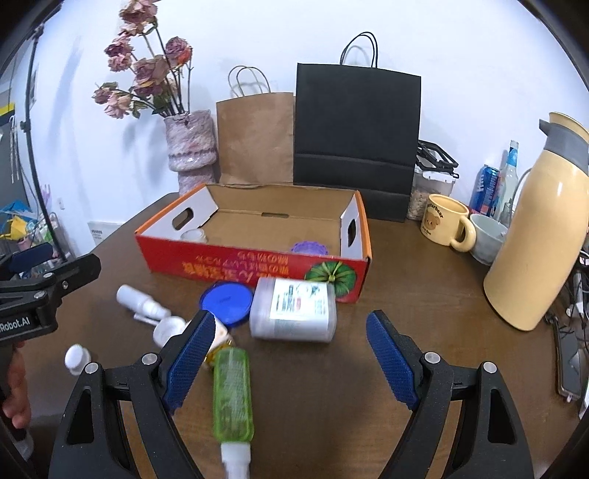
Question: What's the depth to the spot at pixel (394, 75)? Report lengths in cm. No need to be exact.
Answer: 30 centimetres

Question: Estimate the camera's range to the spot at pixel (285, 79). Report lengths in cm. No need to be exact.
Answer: 43 centimetres

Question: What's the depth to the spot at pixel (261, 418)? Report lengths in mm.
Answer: 155 millimetres

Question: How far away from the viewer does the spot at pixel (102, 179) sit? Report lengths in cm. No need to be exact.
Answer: 70 centimetres

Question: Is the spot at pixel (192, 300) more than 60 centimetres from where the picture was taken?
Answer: No

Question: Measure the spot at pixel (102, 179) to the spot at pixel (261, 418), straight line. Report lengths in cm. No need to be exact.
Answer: 107 centimetres

